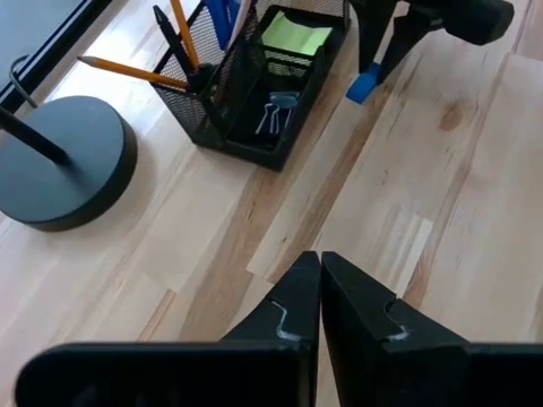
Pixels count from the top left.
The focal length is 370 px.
Q1. Estimate the distance between the camera and the point at x=369, y=319. No need to be exact. Say it as you would aloud.
A1. Six centimetres.

Q2. Guess how far the point at x=63, y=193 is from the lens. No need to be exact. Say it as you would aloud.
A2. Thirty-eight centimetres.

Q3. Estimate the real-world distance between the point at x=369, y=319 and the point at x=253, y=35. No need to be exact. Say it as you would aloud.
A3. Thirty-three centimetres.

Q4. Report the depth value at the point at x=365, y=183. No need to be exact. Say it as you would aloud.
A4. Thirty-four centimetres.

Q5. Under 90 centimetres from the camera, the point at x=78, y=172?
A5. Yep.

